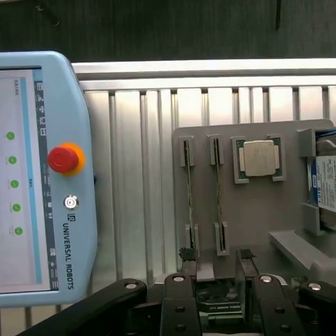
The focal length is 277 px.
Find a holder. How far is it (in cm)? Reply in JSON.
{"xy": [255, 211], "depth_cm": 35.4}
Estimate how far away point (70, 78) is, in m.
0.31
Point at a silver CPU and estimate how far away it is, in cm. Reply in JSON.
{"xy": [258, 157], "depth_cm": 33.9}
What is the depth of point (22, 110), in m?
0.31
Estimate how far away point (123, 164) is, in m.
0.36
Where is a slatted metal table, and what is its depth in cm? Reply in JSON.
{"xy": [136, 175], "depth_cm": 35.7}
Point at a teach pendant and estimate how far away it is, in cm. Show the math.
Pixel: (31, 175)
Endpoints: (39, 52), (39, 305)
Size in pixels = 305 - 52 = 253 px
True size ~ 29.4 cm
Depth = focal length * true size / size in pixels = 277 * 29.4 / 253 = 32.2 cm
